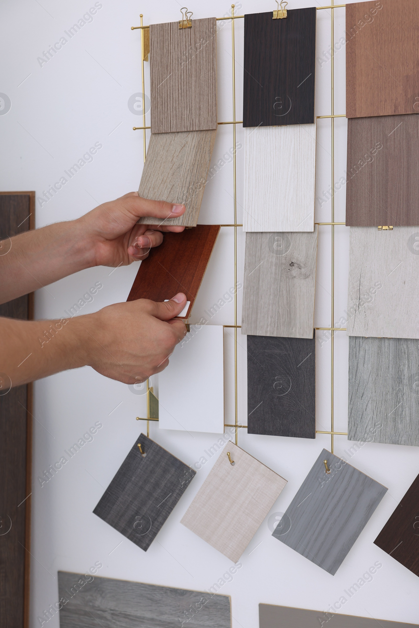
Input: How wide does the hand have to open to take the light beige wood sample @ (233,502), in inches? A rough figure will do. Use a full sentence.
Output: For the light beige wood sample @ (233,502), the width is 4 in.
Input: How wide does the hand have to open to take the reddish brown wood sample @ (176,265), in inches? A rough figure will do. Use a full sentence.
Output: For the reddish brown wood sample @ (176,265), the width is 3 in.
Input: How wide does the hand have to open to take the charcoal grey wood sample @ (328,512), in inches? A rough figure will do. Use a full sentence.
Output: For the charcoal grey wood sample @ (328,512), the width is 4 in.
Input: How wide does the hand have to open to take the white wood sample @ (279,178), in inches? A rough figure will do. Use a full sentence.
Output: For the white wood sample @ (279,178), the width is 4 in.
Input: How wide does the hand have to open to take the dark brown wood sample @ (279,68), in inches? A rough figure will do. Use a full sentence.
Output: For the dark brown wood sample @ (279,68), the width is 4 in.
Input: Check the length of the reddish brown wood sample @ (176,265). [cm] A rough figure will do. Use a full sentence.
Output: Measured end to end, the reddish brown wood sample @ (176,265) is approximately 17 cm.
